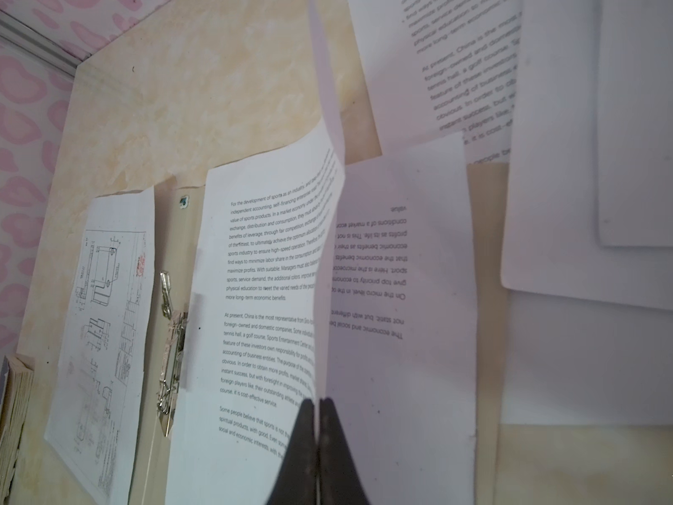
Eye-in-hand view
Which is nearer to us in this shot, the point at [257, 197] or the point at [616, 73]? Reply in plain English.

The nearer to the camera, of the point at [257, 197] and the point at [616, 73], is the point at [616, 73].

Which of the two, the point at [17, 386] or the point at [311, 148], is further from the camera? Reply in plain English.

Depth comparison of the point at [17, 386] and the point at [311, 148]: the farther is the point at [17, 386].

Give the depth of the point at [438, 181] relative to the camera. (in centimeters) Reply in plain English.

The distance between the lens and the point at [438, 181] is 15.6 cm.

